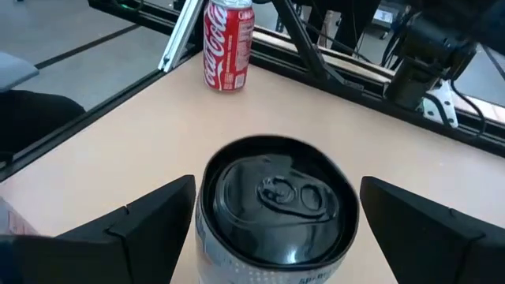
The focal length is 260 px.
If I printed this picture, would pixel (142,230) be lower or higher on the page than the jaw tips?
In the picture, pixel (142,230) appears lower than the jaw tips.

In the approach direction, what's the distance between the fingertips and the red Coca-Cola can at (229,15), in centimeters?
It's 24.8 centimeters.

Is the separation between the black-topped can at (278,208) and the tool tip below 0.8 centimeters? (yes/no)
no

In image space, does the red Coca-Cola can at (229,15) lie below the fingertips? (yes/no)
No.

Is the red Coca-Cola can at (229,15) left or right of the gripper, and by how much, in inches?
Around 1.7 inches left.

